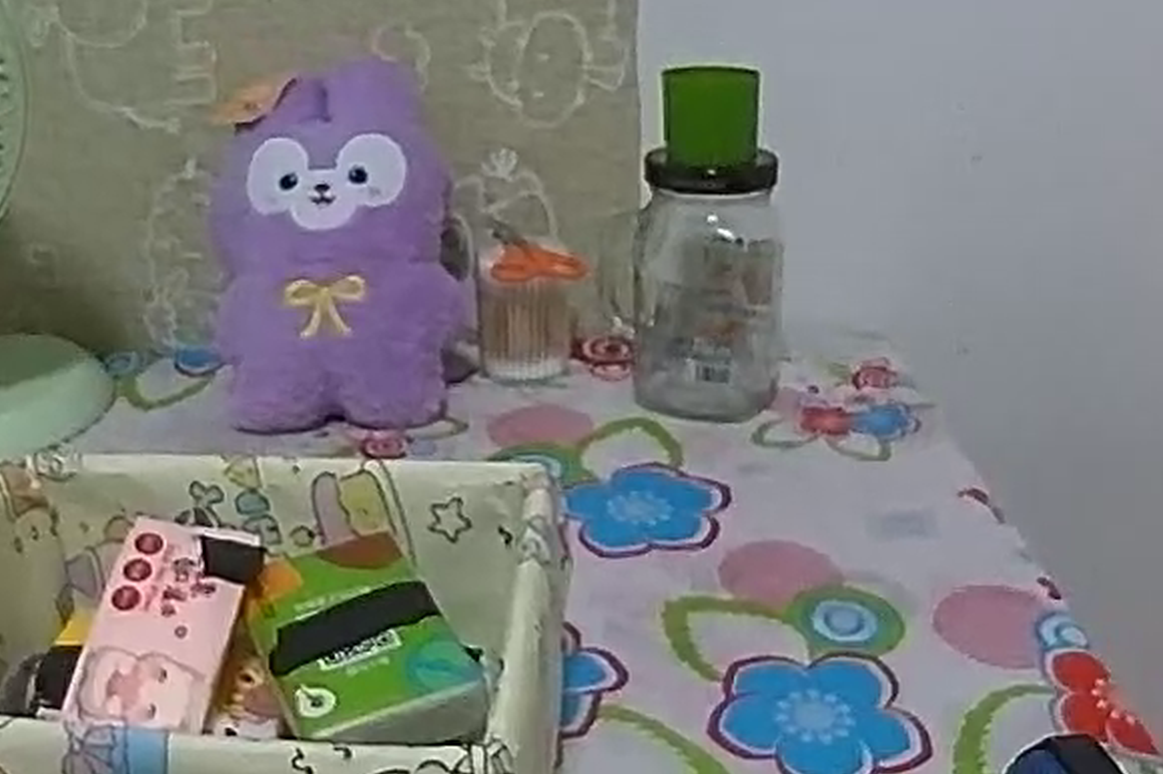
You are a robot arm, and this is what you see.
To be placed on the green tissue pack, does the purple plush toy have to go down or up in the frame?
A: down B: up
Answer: A
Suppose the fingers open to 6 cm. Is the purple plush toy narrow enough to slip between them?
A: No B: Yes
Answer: A
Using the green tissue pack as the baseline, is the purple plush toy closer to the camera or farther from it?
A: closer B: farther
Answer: B
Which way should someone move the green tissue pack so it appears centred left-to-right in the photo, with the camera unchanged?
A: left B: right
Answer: B
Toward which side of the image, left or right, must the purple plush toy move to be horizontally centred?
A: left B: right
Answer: B
